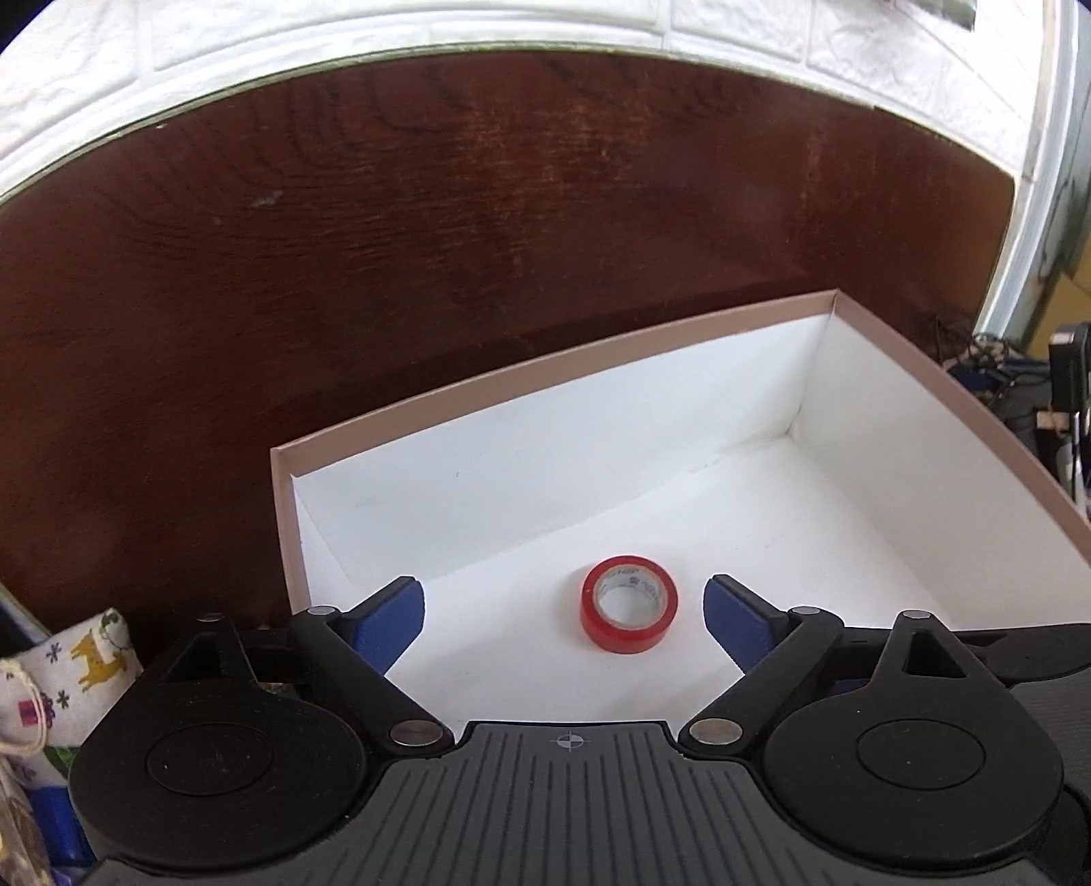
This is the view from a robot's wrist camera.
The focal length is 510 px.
- the red tape roll width estimate: 4.7 cm
